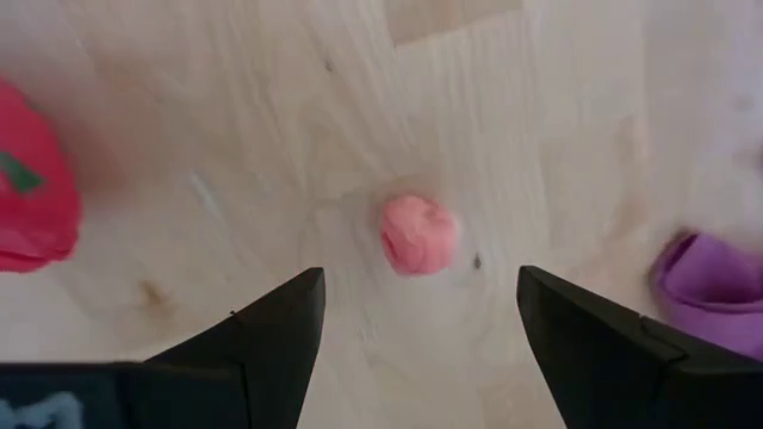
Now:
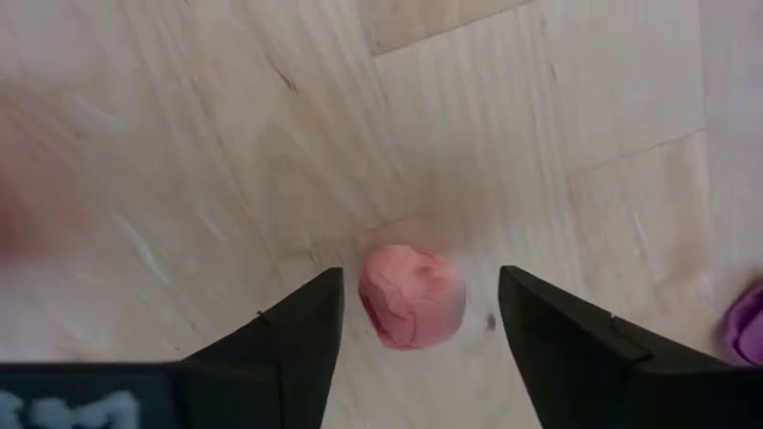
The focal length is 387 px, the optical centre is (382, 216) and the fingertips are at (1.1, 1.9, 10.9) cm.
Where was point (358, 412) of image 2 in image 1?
[370, 332]
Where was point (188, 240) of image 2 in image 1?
[243, 191]
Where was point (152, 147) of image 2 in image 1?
[218, 115]
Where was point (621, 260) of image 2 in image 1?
[578, 216]
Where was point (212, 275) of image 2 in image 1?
[261, 220]
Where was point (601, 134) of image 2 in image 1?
[566, 112]
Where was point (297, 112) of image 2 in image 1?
[333, 89]
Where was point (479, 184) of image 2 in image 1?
[472, 149]
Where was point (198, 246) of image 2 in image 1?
[250, 196]
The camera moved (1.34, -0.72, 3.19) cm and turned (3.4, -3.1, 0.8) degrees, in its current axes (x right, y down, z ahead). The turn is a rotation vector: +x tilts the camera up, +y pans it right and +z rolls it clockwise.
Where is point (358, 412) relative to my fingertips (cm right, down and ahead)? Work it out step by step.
In image 1: (370, 332)
Lens distortion: small
Corrected for the turn = (370, 332) rotated by (-3.4, 3.1, -0.8) degrees = (393, 358)
Shift in y = 358 − 412 = -54 px
Pixels from centre = 358 − 216 = 142 px
Depth = (focal length × move down − pixels from centre × move ahead) ÷ shift = (387 × (-0.72) − 142 × 3.19) ÷ (-54) = (-278.64 − 452.98) ÷ (-54) = -731.62 ÷ (-54) = 13.5 cm
Right of the camera = (x − centre x) × depth ÷ focal length = (358 − 382) × 13.5 ÷ 387 = -0.8 cm
Down from the camera = (y − centre y) × depth ÷ focal length = (412 − 216) × 13.5 ÷ 387 = 6.8 cm
Offset = (right, down, depth) − fingertips = (-0.8, 6.8, 13.5) − (1.1, 1.9, 10.9) = (-1.9, 4.9, 2.6) cm
If I closed now, would that point be between the fingertips? no
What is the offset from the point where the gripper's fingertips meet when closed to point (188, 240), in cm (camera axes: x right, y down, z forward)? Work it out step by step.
In image 1: (243, 191)
Lens distortion: small
Corrected for the turn = (243, 191) rotated by (-3.4, 3.1, -0.8) degrees = (266, 216)
Shift in x = 266 − 188 = 78 px
Pixels from centre = 266 − 382 = -116 px
Depth = (focal length × move right − pixels from centre × move ahead) ÷ shift = (387 × 1.34 − (-116) × 3.19) ÷ 78 = (518.58 − (-370.04)) ÷ 78 = 888.62 ÷ 78 = 11.4 cm
Right of the camera = (x − centre x) × depth ÷ focal length = (188 − 382) × 11.4 ÷ 387 = -5.7 cm
Down from the camera = (y − centre y) × depth ÷ focal length = (240 − 216) × 11.4 ÷ 387 = 0.7 cm
Offset = (right, down, depth) − fingertips = (-5.7, 0.7, 11.4) − (1.1, 1.9, 10.9) = (-6.8, -1.2, 0.5) cm
If I closed now, would that point be between the fingertips? no
